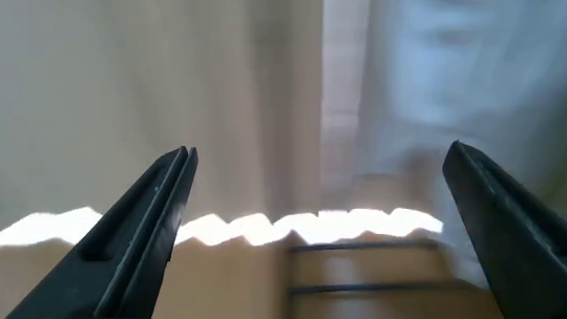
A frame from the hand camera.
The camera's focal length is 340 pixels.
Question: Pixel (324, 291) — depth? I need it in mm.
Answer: around 1153 millimetres

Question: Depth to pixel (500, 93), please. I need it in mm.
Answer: around 637 millimetres

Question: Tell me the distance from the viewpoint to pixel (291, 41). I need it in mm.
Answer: around 874 millimetres

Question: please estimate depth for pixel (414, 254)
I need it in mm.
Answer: around 1218 millimetres

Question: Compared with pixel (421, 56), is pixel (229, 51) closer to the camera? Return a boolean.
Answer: false

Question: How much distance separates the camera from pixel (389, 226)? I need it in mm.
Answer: around 1301 millimetres

